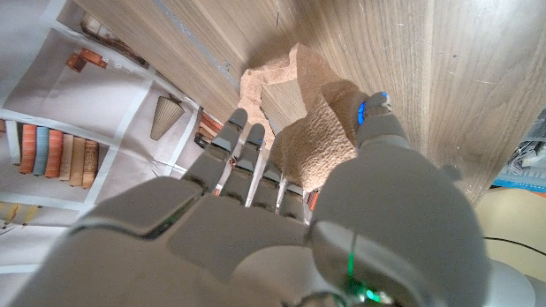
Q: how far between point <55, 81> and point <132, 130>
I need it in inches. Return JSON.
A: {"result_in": 6.4}
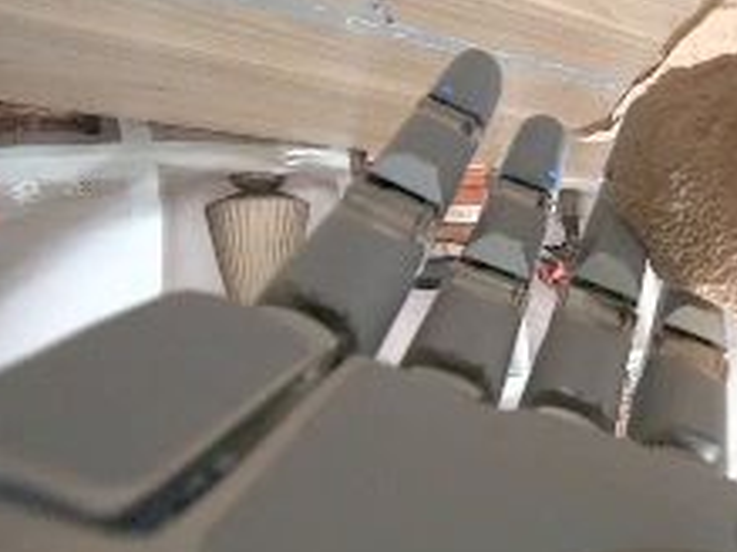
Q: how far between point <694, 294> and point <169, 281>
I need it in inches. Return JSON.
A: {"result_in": 20.9}
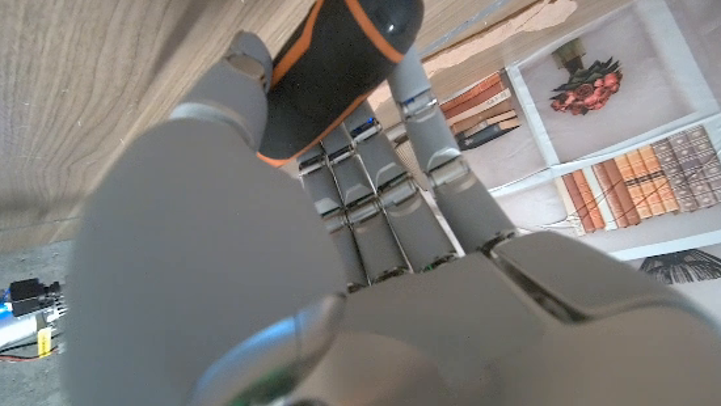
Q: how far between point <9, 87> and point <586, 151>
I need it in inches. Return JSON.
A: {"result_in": 27.4}
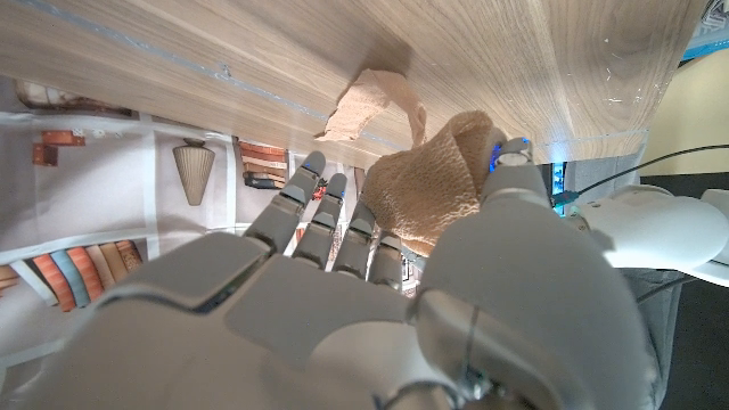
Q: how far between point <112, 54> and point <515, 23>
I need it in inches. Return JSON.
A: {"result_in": 18.3}
